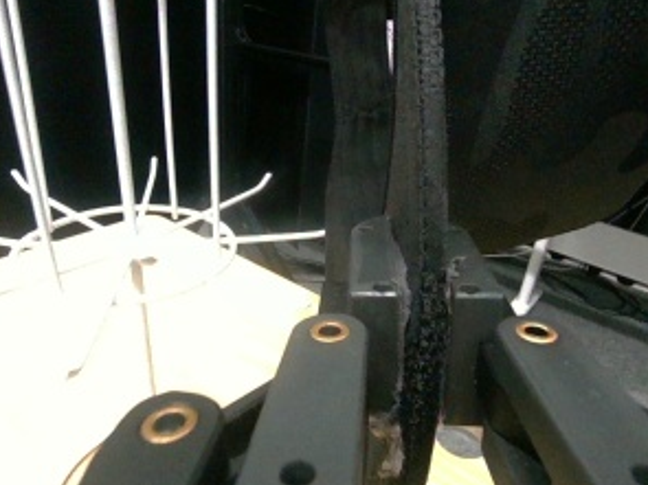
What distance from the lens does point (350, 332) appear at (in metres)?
0.07

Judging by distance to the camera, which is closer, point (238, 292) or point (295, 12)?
point (238, 292)

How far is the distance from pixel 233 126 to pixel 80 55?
55.3 centimetres

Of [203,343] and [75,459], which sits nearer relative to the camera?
[75,459]

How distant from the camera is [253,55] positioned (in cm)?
153.3

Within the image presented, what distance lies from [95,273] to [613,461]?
618 mm

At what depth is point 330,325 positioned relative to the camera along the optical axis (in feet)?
0.24

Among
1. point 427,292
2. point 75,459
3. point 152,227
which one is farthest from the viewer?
point 152,227

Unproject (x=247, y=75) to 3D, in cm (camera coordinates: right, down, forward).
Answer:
(-24.9, -54.7, 157.5)

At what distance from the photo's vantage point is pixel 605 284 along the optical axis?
5.826 ft

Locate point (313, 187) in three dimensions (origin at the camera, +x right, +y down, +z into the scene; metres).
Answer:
(-0.037, -0.199, 1.731)

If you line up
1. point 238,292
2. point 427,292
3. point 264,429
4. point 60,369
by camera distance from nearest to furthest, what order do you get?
point 264,429 → point 427,292 → point 60,369 → point 238,292

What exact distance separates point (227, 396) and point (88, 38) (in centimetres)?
98.0

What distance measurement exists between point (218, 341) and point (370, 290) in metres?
0.44

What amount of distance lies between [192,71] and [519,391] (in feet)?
4.91

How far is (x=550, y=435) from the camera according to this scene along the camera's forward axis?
0.06 meters

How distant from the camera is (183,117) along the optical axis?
1441 millimetres

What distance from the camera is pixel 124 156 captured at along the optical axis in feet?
0.72

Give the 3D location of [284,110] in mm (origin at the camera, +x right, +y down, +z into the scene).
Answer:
(-131, -447, 1624)

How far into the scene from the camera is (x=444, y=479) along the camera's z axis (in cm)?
36.8

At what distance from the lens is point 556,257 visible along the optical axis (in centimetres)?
181.6

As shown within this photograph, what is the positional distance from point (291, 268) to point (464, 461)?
4.623 feet

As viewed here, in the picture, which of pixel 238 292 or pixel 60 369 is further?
pixel 238 292
